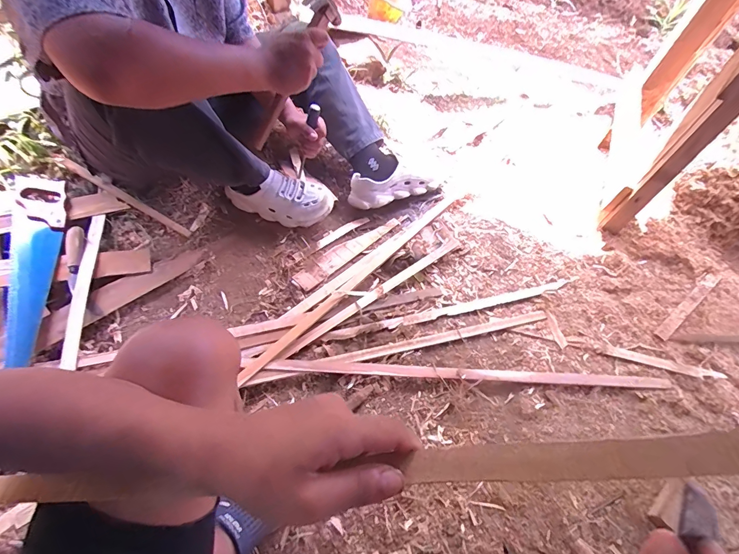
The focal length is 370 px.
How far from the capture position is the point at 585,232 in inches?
40.44

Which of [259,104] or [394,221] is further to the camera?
[394,221]

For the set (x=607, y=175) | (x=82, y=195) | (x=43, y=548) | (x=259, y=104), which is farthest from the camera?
(x=607, y=175)

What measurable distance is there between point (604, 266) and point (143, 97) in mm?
1041

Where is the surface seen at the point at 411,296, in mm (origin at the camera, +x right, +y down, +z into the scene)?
(98, 46, 871)

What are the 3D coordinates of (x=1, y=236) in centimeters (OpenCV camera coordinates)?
(-78.2, -8.5, 79.2)

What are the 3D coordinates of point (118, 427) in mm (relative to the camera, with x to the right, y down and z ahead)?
(-163, 98, 242)

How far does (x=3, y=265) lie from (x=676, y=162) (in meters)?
1.424

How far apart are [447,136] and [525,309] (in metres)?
0.776

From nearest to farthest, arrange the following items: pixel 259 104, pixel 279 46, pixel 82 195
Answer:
1. pixel 279 46
2. pixel 259 104
3. pixel 82 195

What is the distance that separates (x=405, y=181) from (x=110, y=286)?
73.8cm

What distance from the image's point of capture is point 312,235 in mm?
950

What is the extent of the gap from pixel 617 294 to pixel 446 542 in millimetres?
688

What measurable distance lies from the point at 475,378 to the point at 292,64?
0.676 m

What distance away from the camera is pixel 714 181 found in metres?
0.966

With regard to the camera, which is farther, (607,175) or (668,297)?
(607,175)

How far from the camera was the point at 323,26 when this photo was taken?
0.638 metres

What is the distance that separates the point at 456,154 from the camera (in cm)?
140.0

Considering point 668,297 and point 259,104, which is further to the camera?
point 668,297

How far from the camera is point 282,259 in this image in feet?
2.951

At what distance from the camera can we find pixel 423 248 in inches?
36.47

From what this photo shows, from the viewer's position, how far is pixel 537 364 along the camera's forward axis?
2.637 ft

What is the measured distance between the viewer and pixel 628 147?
49.72 inches
